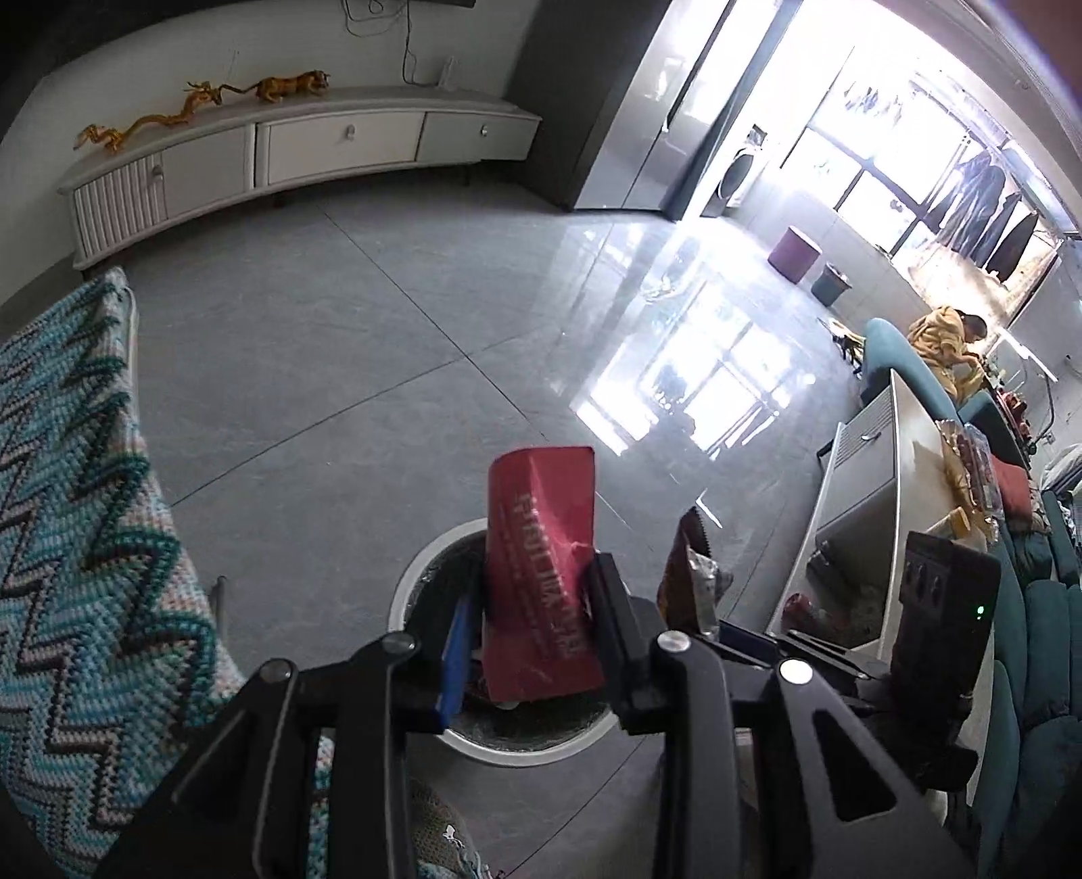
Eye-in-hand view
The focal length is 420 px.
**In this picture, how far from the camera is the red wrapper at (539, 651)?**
about 10.7 cm

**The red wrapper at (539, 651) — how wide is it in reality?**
about 2.7 cm

